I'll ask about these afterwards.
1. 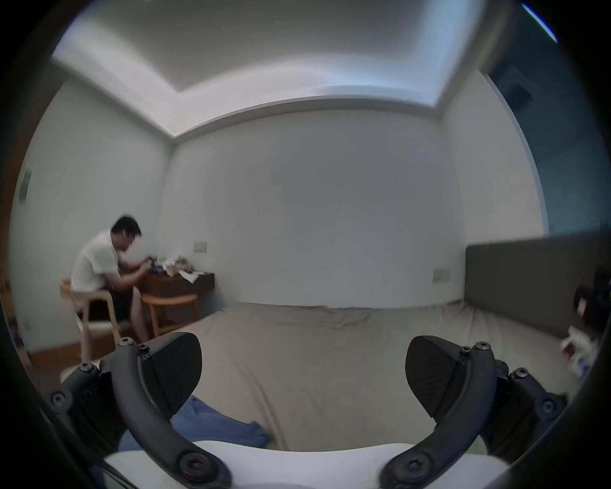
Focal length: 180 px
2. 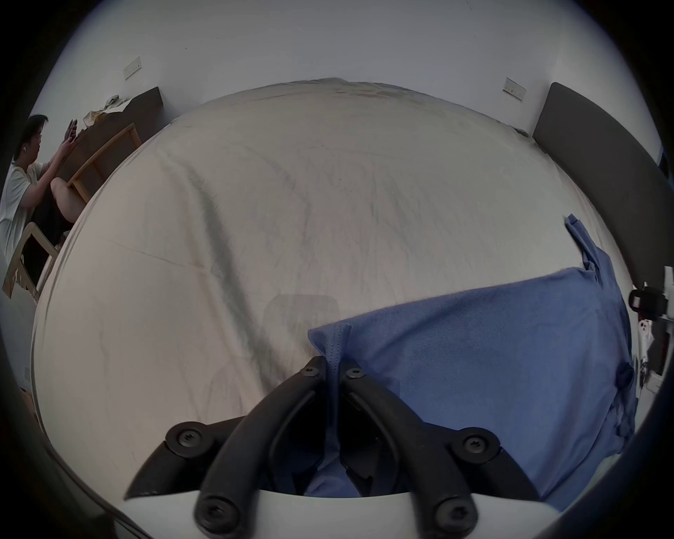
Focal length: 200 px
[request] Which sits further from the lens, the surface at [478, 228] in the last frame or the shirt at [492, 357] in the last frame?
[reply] the surface at [478, 228] in the last frame
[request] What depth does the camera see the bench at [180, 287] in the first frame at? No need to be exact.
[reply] approximately 1.1 meters
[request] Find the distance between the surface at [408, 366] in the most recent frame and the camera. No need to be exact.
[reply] approximately 0.1 meters
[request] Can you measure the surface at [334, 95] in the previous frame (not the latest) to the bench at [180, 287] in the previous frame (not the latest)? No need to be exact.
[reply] approximately 2.1 meters
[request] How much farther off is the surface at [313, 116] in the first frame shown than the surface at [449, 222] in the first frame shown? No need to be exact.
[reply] approximately 0.3 meters
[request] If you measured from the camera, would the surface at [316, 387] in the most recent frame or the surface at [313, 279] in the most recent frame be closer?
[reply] the surface at [316, 387] in the most recent frame
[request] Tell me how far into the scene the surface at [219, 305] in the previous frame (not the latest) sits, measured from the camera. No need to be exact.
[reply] approximately 1.5 meters
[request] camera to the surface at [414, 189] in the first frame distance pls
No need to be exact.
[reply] approximately 1.3 meters
